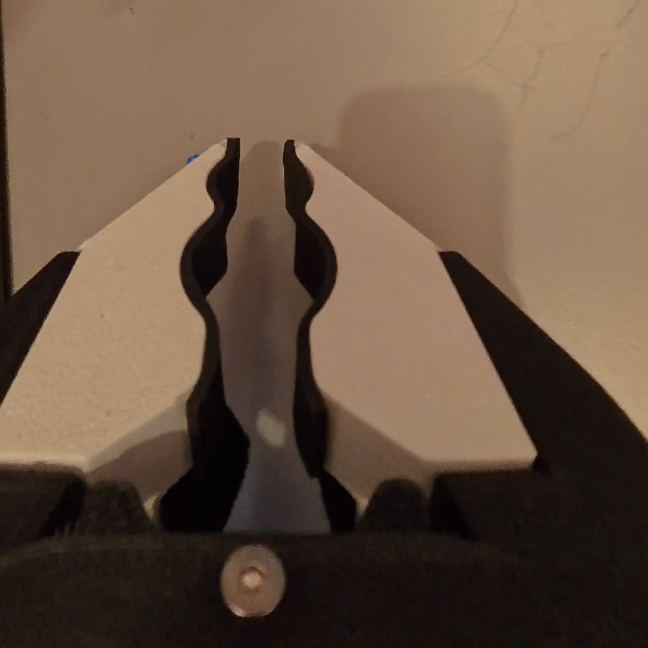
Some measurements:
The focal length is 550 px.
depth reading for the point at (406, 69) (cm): 16
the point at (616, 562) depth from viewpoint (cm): 7
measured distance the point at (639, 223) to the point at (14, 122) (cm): 22
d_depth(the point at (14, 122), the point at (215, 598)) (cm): 15
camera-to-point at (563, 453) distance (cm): 7
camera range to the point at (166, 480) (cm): 8
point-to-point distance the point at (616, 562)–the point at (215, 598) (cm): 4
